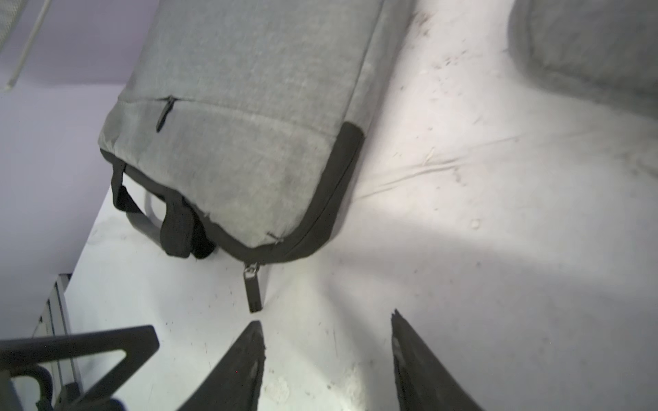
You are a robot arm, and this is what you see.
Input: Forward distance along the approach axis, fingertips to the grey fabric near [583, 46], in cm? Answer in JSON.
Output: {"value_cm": 2.2}
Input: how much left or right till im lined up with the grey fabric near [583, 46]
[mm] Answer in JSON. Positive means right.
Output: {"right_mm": 79}
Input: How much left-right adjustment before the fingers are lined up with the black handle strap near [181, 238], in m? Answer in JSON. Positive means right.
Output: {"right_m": -0.115}
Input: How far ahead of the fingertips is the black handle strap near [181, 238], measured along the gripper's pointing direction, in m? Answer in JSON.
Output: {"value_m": 0.088}
